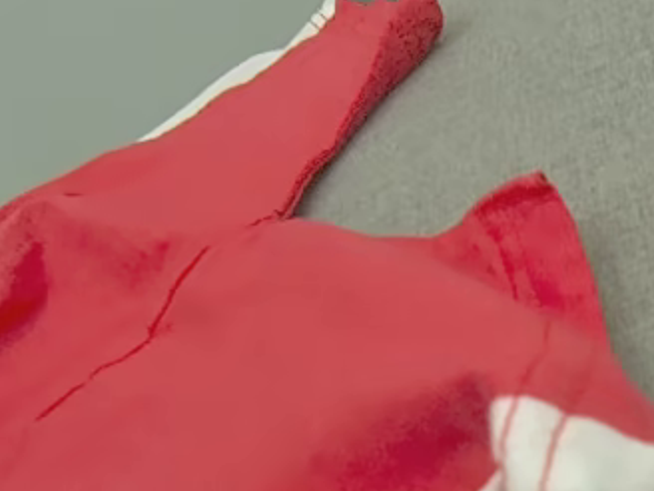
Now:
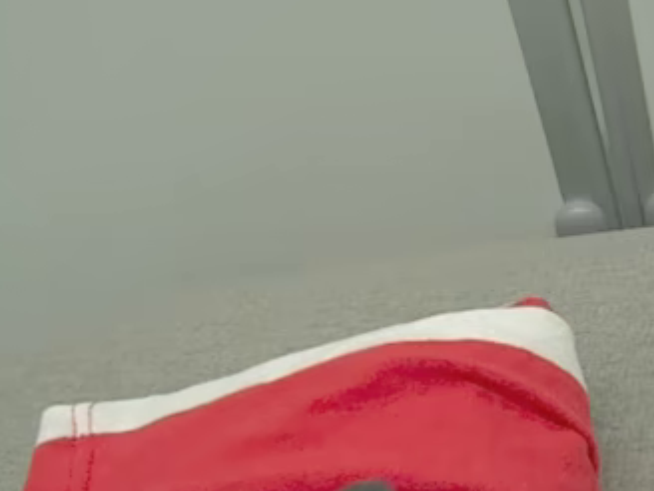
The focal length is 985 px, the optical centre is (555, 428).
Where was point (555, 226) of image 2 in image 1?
hidden
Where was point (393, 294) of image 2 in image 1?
hidden
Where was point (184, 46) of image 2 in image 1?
out of view
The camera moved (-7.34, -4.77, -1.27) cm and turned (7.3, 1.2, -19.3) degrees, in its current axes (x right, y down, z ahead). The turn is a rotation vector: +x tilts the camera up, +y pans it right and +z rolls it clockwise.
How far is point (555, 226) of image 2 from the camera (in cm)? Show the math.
In image 1: hidden, so can't triangulate
Estimated depth ≈ 74.3 cm
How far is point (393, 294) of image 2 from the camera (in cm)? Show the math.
In image 1: hidden, so can't triangulate
Estimated depth ≈ 41.9 cm
